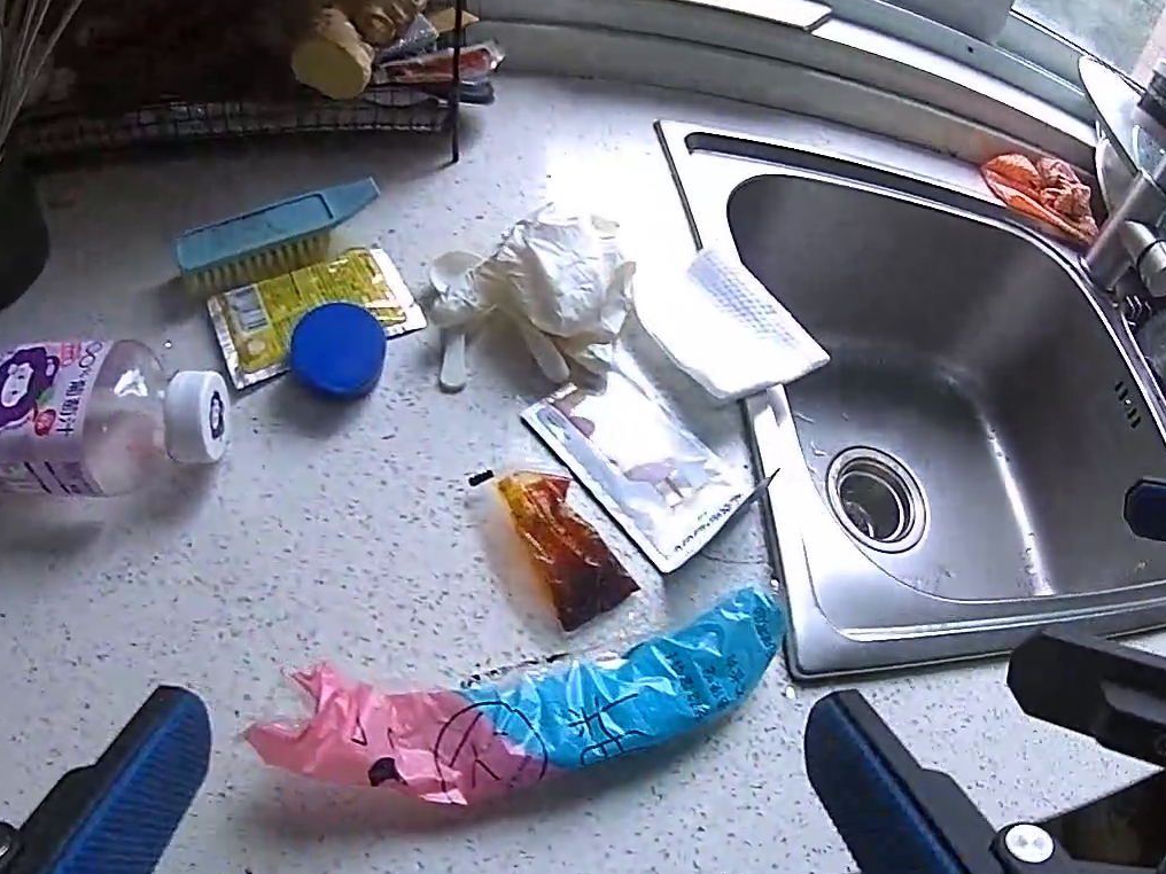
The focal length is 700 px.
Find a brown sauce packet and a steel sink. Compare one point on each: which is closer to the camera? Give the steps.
Brown sauce packet: pixel (567, 549), depth ≈ 27.1 cm
Steel sink: pixel (987, 404), depth ≈ 58.1 cm
Compare the depths: 27.1 < 58.1
Answer: brown sauce packet
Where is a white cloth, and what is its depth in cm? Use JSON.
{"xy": [730, 322], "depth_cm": 33.6}
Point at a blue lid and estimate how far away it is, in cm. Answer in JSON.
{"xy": [339, 346], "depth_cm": 30.2}
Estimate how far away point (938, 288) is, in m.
0.534
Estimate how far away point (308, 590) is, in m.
0.267
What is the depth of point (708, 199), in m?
0.427
